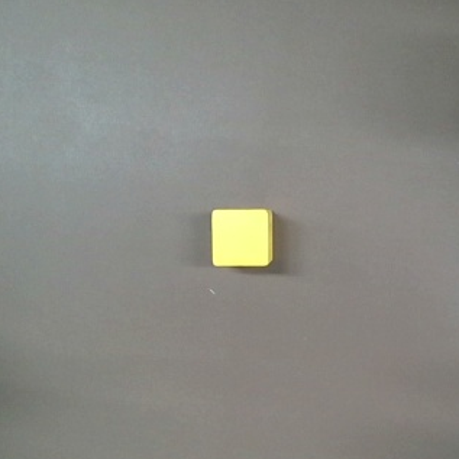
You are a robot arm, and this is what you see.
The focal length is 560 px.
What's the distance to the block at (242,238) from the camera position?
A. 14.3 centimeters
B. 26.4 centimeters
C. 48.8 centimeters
C
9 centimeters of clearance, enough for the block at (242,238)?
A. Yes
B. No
A
